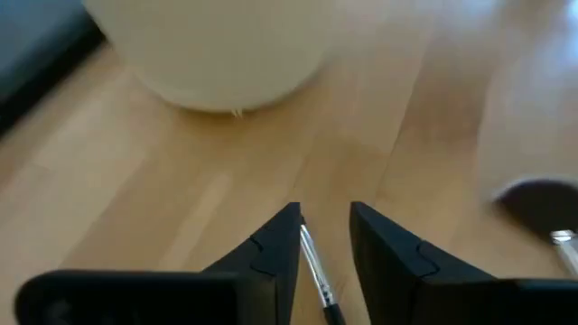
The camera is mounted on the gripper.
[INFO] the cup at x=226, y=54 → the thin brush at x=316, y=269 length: 11.7 centimetres
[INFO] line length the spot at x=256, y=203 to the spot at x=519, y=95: 19.3 centimetres
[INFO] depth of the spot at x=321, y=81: 20.7 centimetres
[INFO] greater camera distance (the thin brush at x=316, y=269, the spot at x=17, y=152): the spot at x=17, y=152
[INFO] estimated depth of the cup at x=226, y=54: 14.7 centimetres
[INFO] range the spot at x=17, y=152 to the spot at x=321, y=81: 20.2 centimetres
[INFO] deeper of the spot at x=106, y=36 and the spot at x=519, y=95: the spot at x=106, y=36
